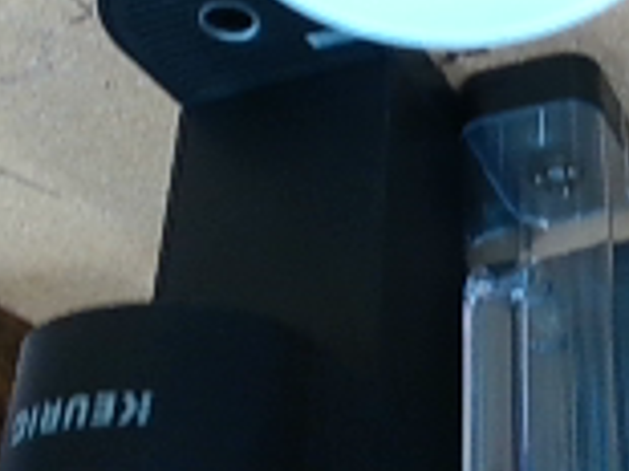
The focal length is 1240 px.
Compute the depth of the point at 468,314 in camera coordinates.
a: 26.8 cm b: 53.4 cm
b
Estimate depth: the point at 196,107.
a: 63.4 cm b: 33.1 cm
a
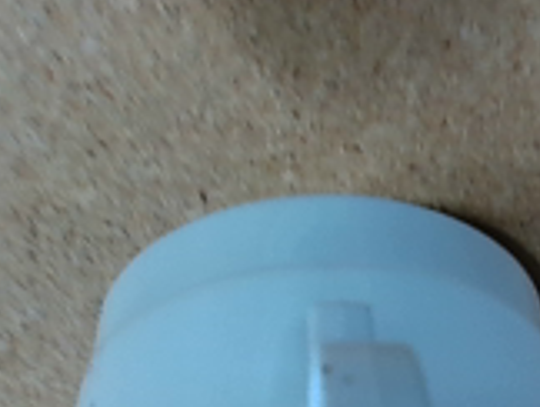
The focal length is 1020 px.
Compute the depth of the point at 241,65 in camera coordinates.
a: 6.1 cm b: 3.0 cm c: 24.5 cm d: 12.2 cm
c
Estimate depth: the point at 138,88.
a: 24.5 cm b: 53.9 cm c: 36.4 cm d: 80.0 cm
a
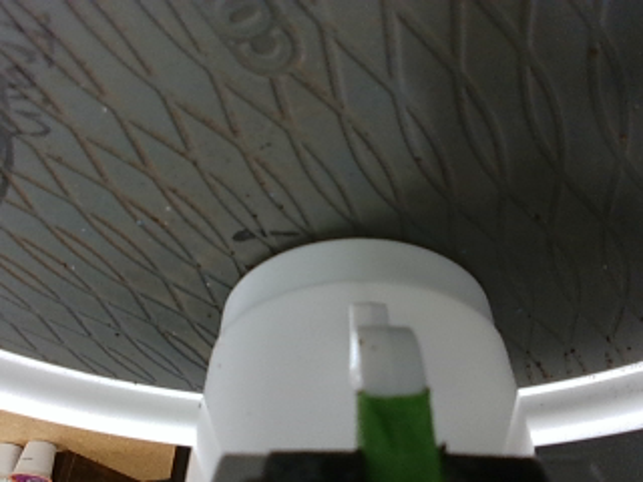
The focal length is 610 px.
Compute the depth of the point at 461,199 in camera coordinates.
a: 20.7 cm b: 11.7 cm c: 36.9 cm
b
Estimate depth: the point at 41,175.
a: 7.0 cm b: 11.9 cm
b
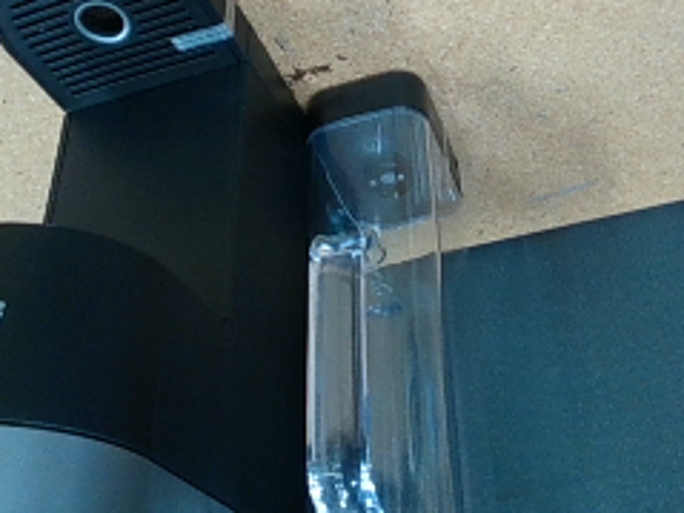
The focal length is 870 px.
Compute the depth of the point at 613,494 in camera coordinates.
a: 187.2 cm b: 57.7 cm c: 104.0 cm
b
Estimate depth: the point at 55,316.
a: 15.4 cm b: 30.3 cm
b
